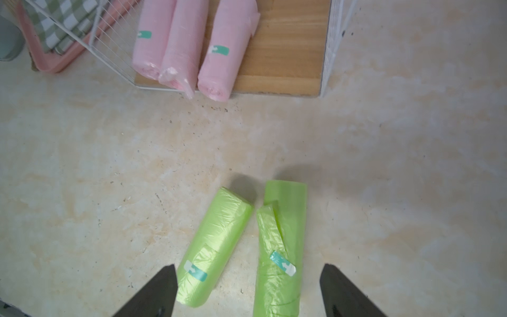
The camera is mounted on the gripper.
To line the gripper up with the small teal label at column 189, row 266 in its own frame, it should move 7 centimetres left and 10 centimetres down.
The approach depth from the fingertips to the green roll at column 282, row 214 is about 9 centimetres.
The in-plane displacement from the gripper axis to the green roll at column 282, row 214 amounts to 3 centimetres right and 4 centimetres down.
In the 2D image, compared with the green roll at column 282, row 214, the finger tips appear lower.
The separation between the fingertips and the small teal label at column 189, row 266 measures 14 centimetres.
